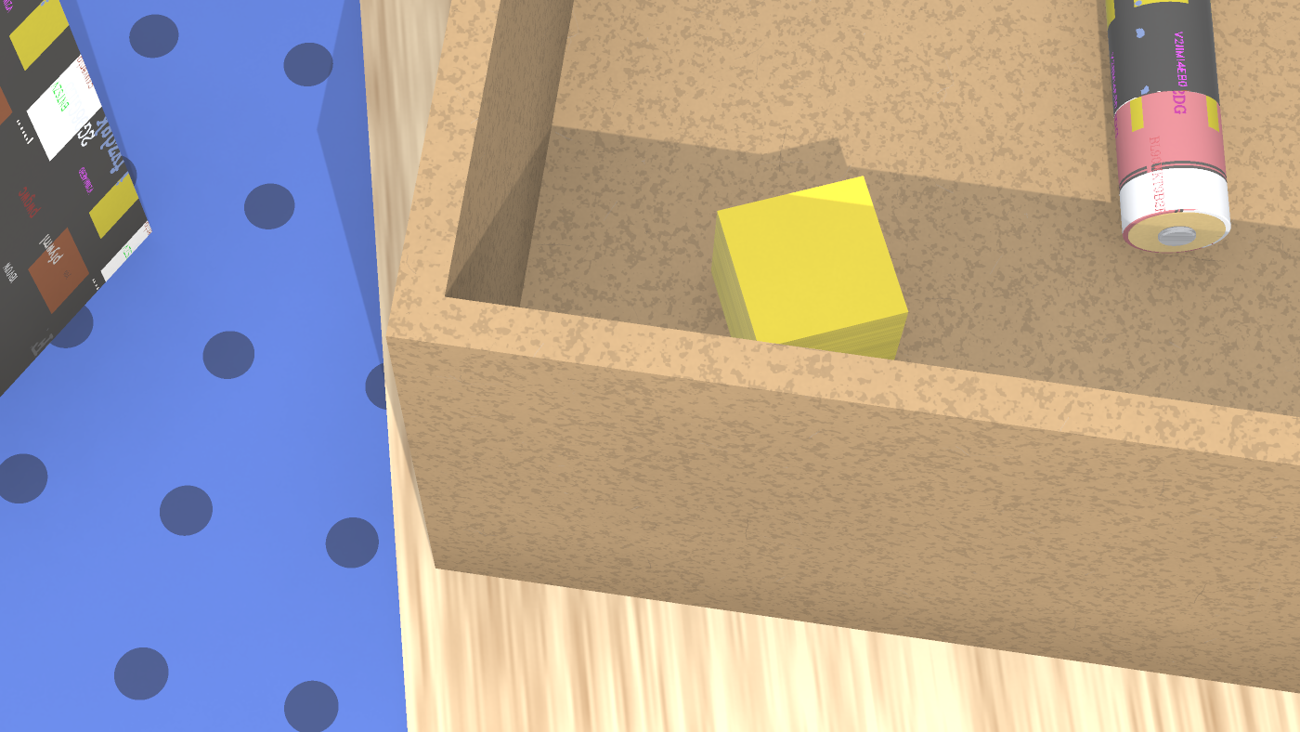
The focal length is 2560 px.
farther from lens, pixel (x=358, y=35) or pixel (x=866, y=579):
Pixel (x=358, y=35)
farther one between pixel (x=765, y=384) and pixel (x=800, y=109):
Pixel (x=800, y=109)
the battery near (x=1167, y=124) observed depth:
50.0 centimeters
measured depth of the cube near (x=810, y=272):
47.9 centimeters
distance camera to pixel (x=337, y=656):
48.4 centimeters
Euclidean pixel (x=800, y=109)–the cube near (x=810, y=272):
5.7 centimeters
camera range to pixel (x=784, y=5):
53.2 centimeters
